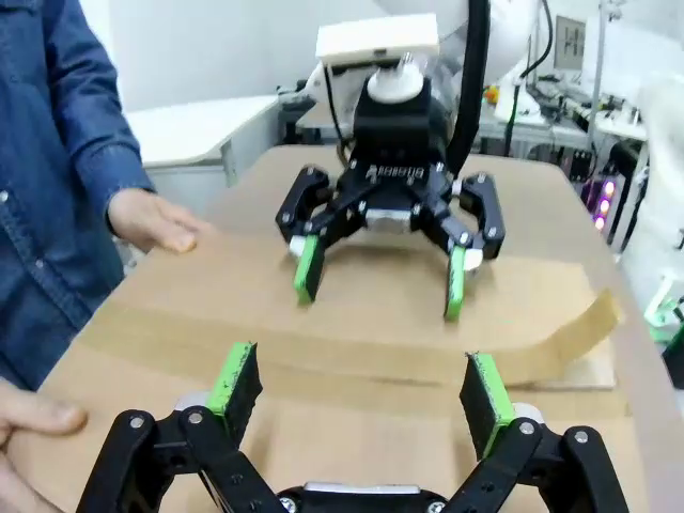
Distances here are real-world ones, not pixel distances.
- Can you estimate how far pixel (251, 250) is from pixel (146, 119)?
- About 1.039 metres.
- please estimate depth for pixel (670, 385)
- About 0.229 metres from the camera.
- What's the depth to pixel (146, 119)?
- Roughly 1.014 metres from the viewpoint.
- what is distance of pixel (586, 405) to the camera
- Pixel (586, 405) sits about 0.158 metres away.
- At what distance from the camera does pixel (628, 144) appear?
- 1.065 metres, roughly.
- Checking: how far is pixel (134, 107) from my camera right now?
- It's 1.185 metres away.
